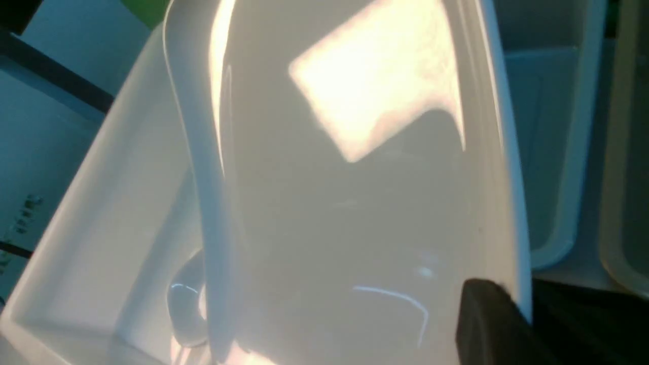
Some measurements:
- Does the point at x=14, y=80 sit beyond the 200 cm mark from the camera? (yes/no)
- No
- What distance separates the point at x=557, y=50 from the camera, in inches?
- 18.7 in
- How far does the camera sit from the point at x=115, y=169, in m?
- 0.685 m
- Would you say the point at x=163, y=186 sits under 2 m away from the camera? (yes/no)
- Yes
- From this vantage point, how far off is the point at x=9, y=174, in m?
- 1.592 m
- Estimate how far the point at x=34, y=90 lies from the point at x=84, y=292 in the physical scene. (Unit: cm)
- 128.9 cm
